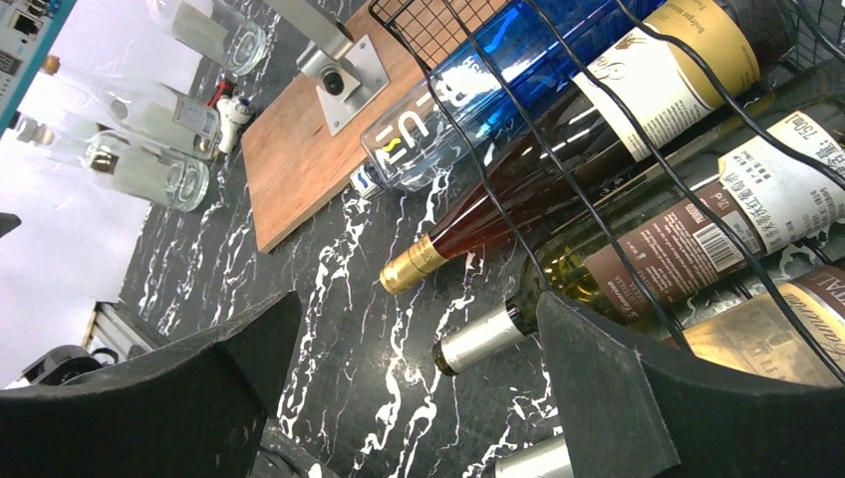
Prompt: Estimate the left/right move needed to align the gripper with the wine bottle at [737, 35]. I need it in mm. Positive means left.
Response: -180

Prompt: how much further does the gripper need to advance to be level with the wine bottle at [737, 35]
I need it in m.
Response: 0.159

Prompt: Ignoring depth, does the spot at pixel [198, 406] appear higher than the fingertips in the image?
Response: no

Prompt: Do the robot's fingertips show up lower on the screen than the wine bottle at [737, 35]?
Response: yes

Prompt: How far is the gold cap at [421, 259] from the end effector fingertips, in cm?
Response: 21.3

